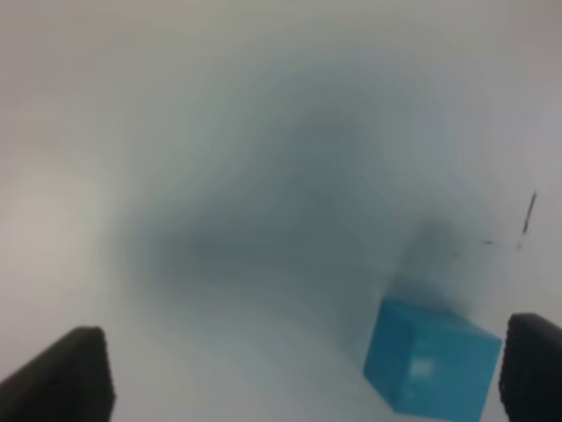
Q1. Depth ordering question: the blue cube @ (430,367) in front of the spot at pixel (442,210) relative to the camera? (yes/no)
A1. yes

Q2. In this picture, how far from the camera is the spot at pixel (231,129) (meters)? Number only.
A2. 0.232

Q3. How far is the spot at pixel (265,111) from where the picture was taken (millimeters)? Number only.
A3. 234

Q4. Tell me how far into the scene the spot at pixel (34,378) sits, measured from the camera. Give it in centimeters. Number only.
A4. 9.2

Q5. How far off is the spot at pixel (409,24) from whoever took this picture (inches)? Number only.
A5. 9.6

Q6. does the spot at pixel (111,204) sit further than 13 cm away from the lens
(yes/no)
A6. yes

